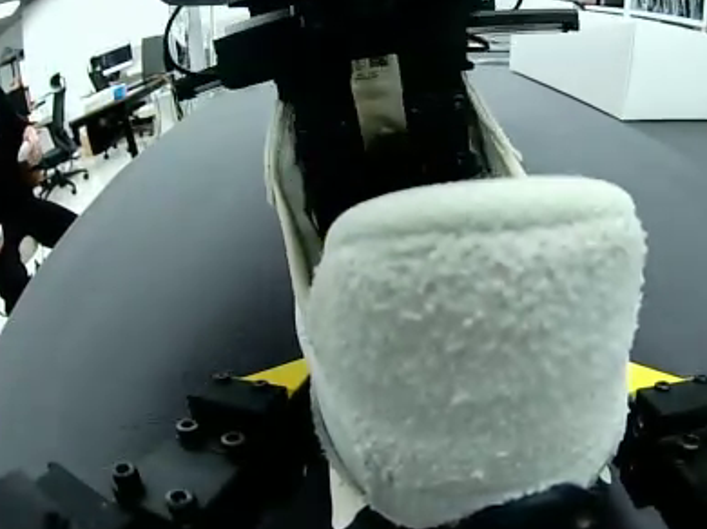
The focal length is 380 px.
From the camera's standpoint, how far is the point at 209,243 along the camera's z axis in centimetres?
27.0

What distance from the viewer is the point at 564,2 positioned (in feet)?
8.289

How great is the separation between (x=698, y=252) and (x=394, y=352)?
0.787 ft

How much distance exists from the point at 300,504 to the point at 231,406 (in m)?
0.069

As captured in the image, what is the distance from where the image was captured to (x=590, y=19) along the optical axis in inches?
14.40

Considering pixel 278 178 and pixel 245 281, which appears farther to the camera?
pixel 245 281

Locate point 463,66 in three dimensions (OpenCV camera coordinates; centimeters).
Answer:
(3.1, -6.1, 10.2)

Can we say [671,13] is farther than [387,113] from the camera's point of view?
Yes

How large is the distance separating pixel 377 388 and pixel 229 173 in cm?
36.4

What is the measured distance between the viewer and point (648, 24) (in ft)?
0.927

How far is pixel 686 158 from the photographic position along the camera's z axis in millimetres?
274

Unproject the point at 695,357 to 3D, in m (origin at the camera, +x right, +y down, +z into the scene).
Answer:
(0.150, 0.050, 0.119)

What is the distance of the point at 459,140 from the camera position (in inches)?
4.67

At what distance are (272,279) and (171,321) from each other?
0.069 metres

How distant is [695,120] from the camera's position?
1.202 feet

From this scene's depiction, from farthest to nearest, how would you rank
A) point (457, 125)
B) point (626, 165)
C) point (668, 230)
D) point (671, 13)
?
point (671, 13), point (626, 165), point (668, 230), point (457, 125)

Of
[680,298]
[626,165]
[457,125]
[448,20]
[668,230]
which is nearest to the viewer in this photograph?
[448,20]

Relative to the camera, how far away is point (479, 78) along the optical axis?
62.0 centimetres

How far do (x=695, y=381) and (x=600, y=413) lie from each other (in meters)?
0.040

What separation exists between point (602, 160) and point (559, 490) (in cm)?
34.0

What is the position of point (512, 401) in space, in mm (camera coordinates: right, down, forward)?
(22, 21, 51)

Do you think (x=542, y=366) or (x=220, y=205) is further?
(x=220, y=205)

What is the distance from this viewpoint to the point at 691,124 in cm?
35.6
